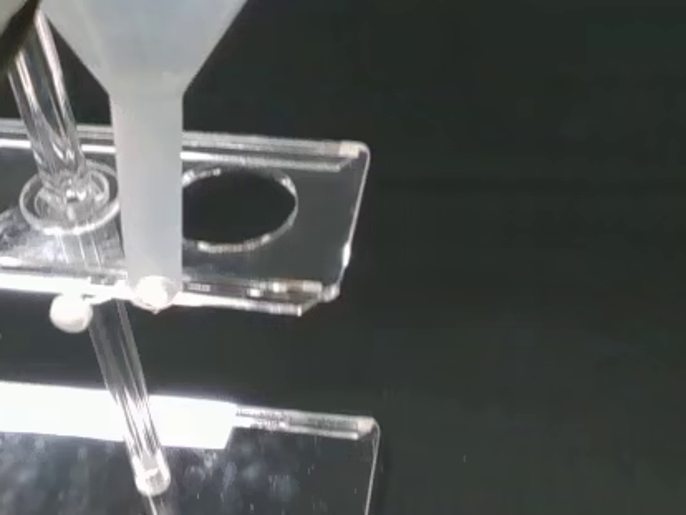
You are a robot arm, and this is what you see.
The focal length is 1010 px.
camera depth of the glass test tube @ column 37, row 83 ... 0.302 m
